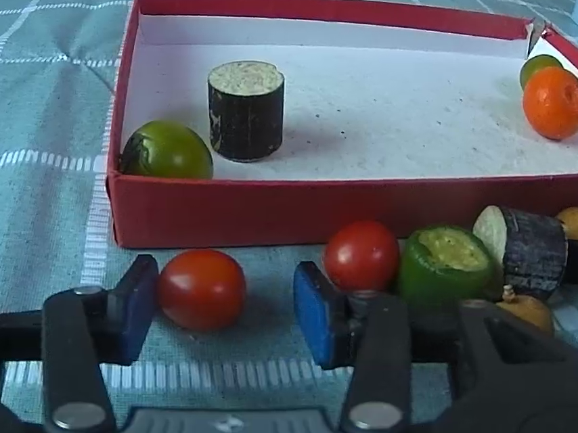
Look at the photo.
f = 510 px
Which side border of the image, left or right, has less space between it and the red tray at pixel (x=378, y=212)?
Answer:
right
To shove the green tomato at pixel (x=168, y=151) toward the middle of the image, which side of it do you press on, left or right?
Answer:
left
